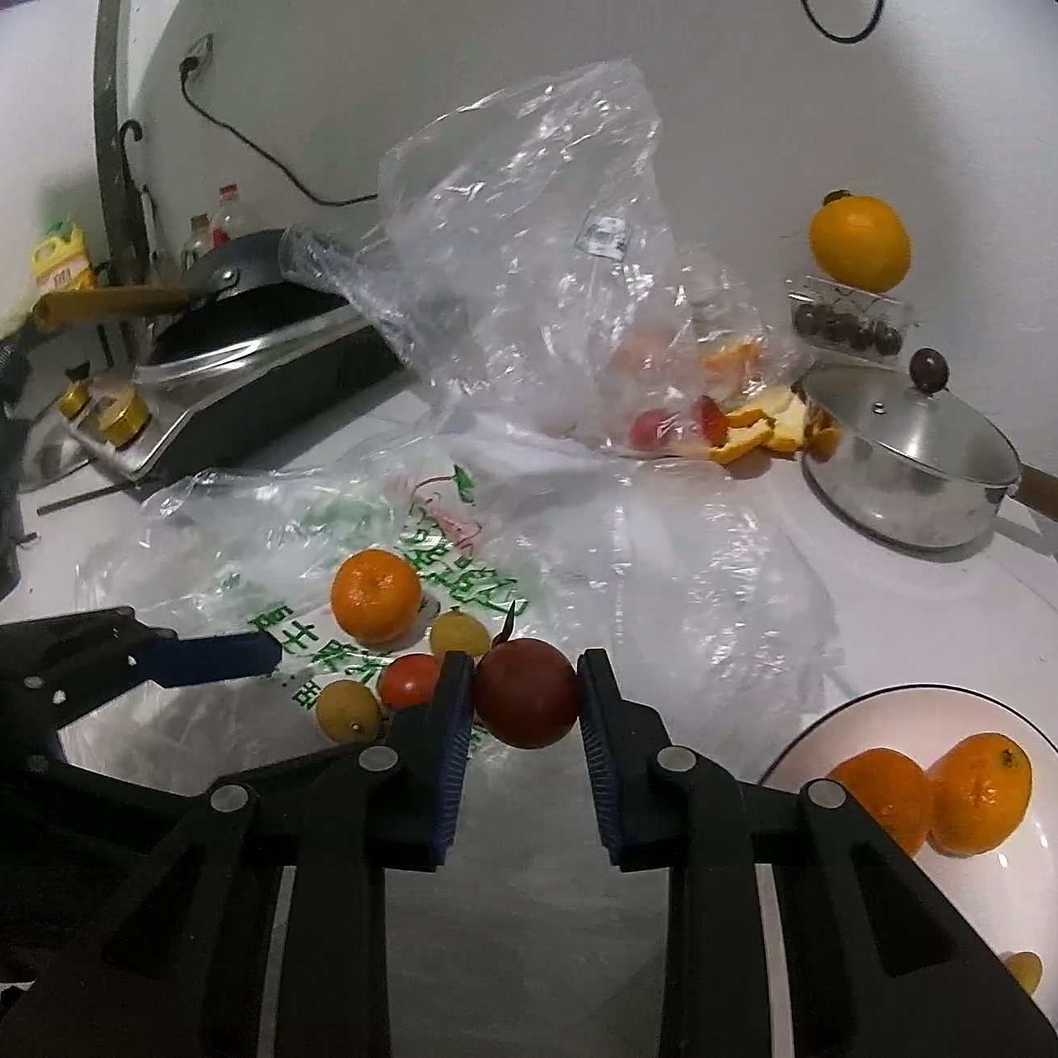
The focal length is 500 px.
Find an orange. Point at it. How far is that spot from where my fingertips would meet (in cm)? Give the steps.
Where the fingertips would meet: pixel (527, 671), depth ≈ 12.9 cm
Orange: pixel (375, 585), depth ≈ 20.2 cm
Ahead = object depth − fingertip depth = 20.2 − 12.9 = 7.3 cm
Right of the fingertips ≈ -6.2 cm
Down from the fingertips ≈ -1.5 cm
Straight-line distance = √(ahead² + right² + down²) = √(7.3² + (-6.2)² + (-1.5)²) = 9.7 cm
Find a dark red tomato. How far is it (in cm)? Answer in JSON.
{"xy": [524, 684], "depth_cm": 10.8}
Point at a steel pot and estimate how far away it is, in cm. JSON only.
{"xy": [904, 456], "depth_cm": 20.6}
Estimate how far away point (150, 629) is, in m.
0.151
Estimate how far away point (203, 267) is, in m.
0.412
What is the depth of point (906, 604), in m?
0.209
